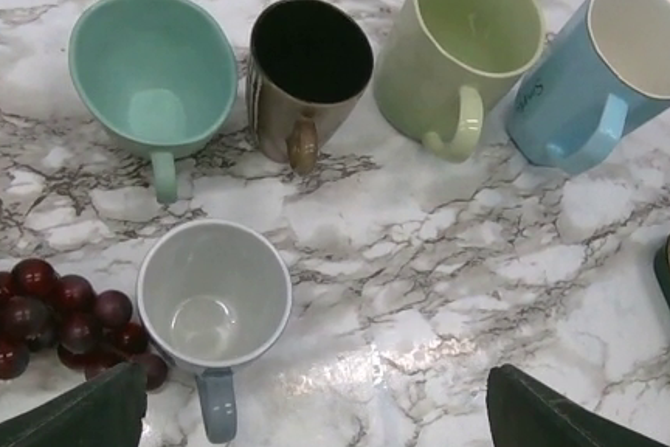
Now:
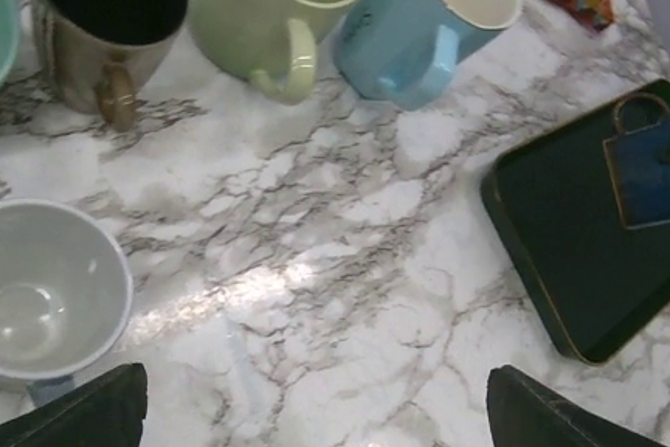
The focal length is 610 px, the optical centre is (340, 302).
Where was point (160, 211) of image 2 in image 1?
[328, 250]
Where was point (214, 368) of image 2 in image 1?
[357, 396]
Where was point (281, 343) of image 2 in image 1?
[422, 383]
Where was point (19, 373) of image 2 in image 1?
[192, 359]
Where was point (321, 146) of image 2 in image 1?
[484, 205]
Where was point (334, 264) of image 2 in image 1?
[484, 316]
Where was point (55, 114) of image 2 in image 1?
[254, 161]
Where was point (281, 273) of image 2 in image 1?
[430, 318]
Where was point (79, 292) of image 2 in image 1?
[250, 306]
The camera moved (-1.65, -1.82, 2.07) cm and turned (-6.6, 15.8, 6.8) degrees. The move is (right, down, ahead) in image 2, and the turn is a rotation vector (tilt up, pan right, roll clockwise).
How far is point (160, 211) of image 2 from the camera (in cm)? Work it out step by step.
Same point in image 1: (328, 250)
Lens distortion: small
With the camera's turn undone = (328, 250) rotated by (6.6, -15.8, -6.8) degrees = (142, 186)
Parallax in y = 186 - 211 = -25 px
Pixels from centre = 186 - 302 = -116 px
Depth = (focal length × move down - pixels from centre × move ahead) / parallax = (610 × (-1.82) - (-116) × 2.07) / (-25) = (-1110.2 - (-240.12)) / (-25) = -870.08 / (-25) = 34.8 cm
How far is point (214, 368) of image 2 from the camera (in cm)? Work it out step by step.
Same point in image 1: (357, 396)
Lens distortion: small
With the camera's turn undone = (357, 396) rotated by (6.6, -15.8, -6.8) degrees = (194, 334)
Parallax in y = 334 - 368 = -34 px
Pixels from centre = 334 - 302 = 32 px
Depth = (focal length × move down - pixels from centre × move ahead) / parallax = (610 × (-1.82) - 32 × 2.07) / (-34) = (-1110.2 - 66.24) / (-34) = -1176.44 / (-34) = 34.6 cm
